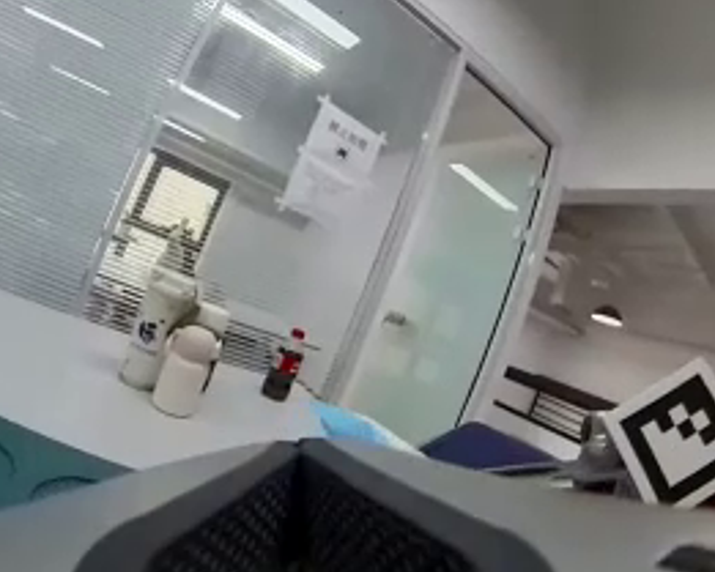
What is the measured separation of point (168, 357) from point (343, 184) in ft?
4.055

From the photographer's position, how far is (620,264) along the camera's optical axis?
16.051 feet

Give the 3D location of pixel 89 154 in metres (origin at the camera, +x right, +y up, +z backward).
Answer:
(-0.861, 0.423, -1.111)

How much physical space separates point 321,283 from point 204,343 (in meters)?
1.128

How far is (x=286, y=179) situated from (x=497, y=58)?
1453 mm

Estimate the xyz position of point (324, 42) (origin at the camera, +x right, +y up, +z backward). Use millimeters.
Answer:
(-105, 985, -1504)

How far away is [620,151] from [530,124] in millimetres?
608

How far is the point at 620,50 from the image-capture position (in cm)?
248.5

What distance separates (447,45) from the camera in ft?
6.098

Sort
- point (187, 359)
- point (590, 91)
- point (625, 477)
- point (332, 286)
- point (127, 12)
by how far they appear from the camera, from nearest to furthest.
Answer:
point (625, 477) < point (187, 359) < point (127, 12) < point (332, 286) < point (590, 91)

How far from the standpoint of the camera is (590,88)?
2.635 meters

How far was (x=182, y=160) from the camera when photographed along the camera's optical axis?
129.2 cm

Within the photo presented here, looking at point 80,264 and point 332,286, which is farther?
point 332,286

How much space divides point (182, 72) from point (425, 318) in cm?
159.2

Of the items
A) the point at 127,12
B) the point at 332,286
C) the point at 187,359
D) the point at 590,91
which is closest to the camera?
the point at 187,359

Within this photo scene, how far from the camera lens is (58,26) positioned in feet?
3.148

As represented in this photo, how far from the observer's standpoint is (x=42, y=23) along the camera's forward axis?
0.927 meters

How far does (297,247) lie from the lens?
5.272 feet

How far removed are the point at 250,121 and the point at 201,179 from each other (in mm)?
286

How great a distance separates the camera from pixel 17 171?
992 millimetres

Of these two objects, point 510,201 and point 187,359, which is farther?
point 510,201

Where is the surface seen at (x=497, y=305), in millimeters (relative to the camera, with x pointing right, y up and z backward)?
(815, -117, -2433)

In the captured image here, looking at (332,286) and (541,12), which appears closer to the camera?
(332,286)
